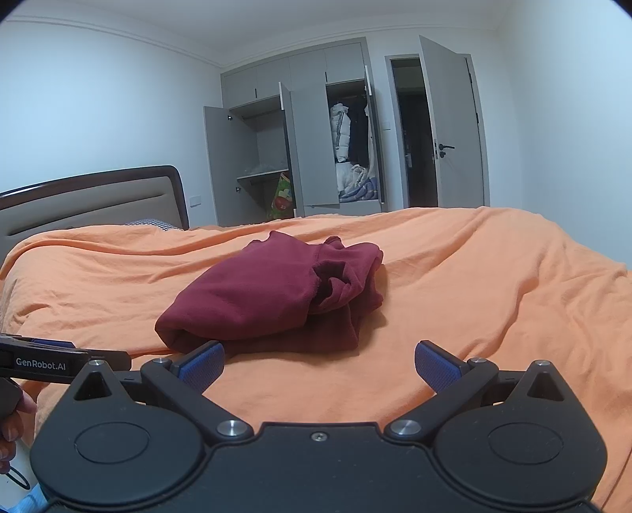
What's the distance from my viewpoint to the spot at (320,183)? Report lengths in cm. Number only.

297.0

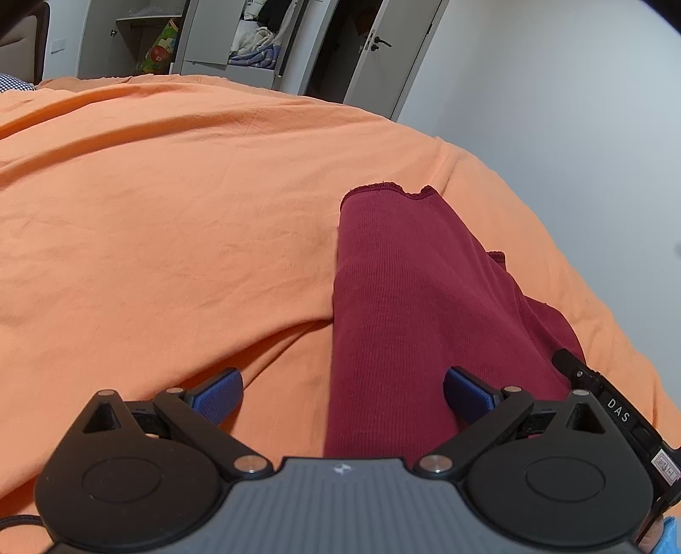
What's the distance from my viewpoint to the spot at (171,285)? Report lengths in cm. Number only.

16.6

